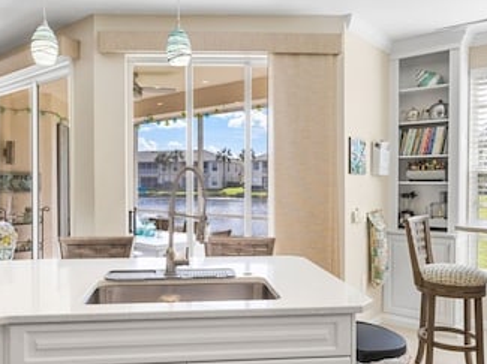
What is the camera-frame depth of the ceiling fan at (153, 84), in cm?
374.4
